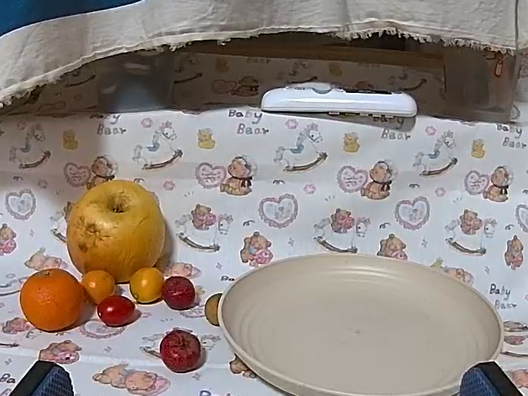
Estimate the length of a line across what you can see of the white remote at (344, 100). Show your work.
Actual size ≈ 14.0 cm
Edge pixels: (262, 96), (416, 104)
Apparent size = √((416 - 262)² + (104 - 96)²) = 154 px
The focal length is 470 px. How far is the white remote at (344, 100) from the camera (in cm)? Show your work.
Distance = focal length × actual size / apparent size = 470 × 14.0 / 154 = 42.7 cm
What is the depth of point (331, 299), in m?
0.36
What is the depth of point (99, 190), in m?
0.39
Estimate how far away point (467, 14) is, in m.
0.33
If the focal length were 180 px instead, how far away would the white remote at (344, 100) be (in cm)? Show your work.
Distance = focal length × actual size / apparent size = 180 × 14.0 / 154 = 16.4 cm
